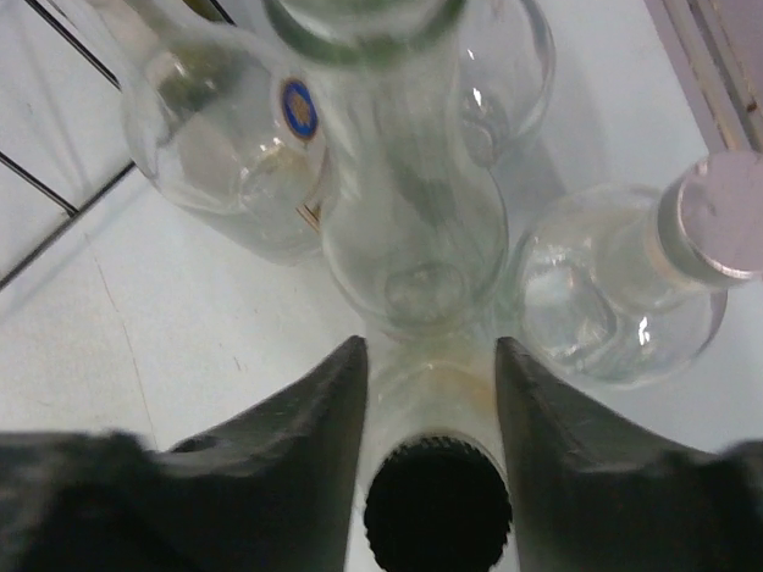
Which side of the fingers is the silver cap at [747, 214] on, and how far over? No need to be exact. 8 cm right.
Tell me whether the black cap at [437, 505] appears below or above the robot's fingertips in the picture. Below.
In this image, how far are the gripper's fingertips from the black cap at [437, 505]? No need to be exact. 6 cm.
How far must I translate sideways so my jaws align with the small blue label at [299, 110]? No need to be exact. 6 cm left.
